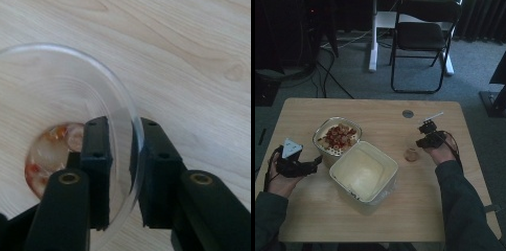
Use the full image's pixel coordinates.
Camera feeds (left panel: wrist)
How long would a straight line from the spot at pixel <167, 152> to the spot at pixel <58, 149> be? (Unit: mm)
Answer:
98
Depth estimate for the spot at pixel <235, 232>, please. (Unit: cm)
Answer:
5.6
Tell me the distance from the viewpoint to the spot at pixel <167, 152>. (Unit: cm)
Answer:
8.4
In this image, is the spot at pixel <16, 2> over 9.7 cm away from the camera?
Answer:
Yes.
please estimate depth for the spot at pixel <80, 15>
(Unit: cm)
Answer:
19.1
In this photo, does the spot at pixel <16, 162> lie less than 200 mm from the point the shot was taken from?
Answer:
Yes.
